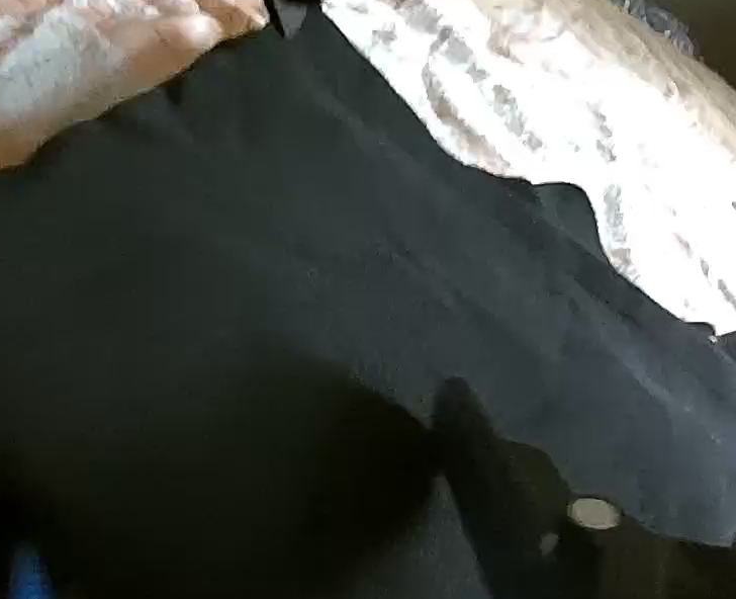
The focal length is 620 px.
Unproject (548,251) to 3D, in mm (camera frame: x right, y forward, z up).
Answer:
(67, 222, 16)

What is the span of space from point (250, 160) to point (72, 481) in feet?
0.342

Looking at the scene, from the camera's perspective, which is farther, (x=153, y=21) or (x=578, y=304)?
(x=153, y=21)

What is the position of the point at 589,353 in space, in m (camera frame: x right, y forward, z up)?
(0.071, 0.189, -0.018)

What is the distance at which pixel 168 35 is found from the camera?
0.761 feet

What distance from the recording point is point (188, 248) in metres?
0.124

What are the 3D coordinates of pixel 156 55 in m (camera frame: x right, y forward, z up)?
(-0.082, 0.220, 0.096)

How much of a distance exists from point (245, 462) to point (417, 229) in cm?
10.2

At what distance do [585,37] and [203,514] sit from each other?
0.903 m

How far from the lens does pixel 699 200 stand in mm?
494

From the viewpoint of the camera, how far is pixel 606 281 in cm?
23.0

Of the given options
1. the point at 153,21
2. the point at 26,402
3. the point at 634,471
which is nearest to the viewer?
the point at 26,402

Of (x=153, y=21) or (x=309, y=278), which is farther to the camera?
(x=153, y=21)

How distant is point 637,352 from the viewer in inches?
8.19

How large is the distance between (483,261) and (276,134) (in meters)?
0.075

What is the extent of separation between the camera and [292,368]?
0.386 ft

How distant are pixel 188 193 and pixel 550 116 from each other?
1.117ft

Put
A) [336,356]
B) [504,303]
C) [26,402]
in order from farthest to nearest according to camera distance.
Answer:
[504,303]
[336,356]
[26,402]

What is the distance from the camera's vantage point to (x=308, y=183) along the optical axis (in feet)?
0.559

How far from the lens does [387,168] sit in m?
0.194

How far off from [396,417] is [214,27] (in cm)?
20.4

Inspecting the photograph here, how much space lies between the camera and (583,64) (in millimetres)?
655

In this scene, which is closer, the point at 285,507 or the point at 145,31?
the point at 285,507
